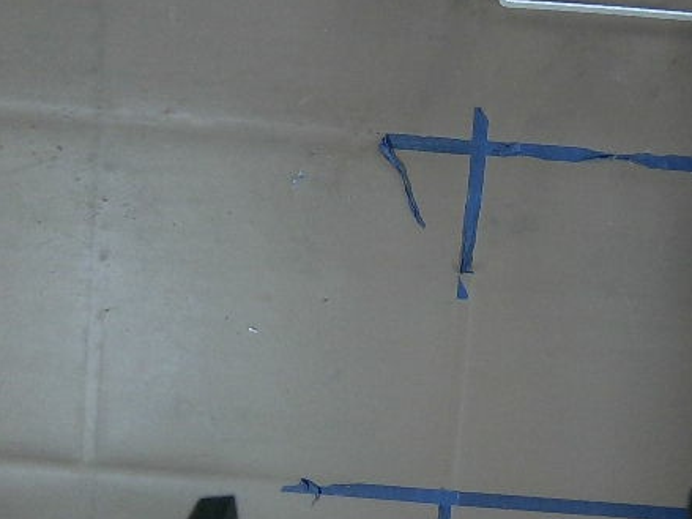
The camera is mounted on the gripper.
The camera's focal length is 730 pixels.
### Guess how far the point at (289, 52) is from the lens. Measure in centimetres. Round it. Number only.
48

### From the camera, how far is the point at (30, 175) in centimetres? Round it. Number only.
50

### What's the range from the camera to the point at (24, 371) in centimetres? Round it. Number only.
52

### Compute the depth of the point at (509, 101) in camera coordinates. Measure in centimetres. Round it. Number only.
48

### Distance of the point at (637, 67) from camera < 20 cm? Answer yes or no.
no

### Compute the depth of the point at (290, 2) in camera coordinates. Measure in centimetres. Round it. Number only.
48

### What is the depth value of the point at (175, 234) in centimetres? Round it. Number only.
50

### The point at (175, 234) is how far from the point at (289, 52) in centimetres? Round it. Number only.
14

